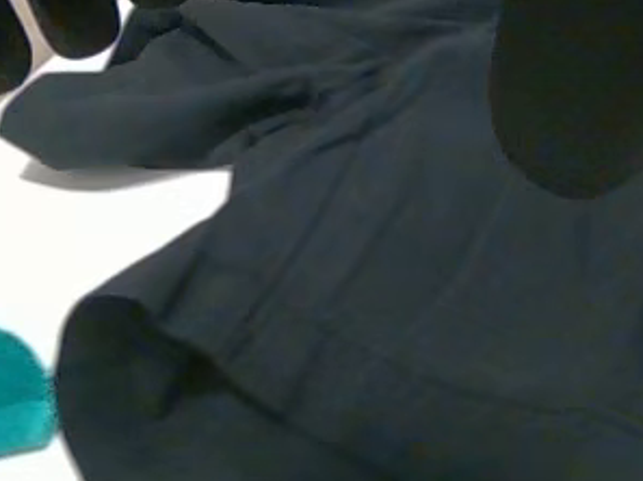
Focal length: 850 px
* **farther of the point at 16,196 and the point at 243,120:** point at 16,196
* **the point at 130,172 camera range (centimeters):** 50.1
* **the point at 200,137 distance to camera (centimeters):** 46.5
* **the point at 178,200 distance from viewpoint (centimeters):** 44.6
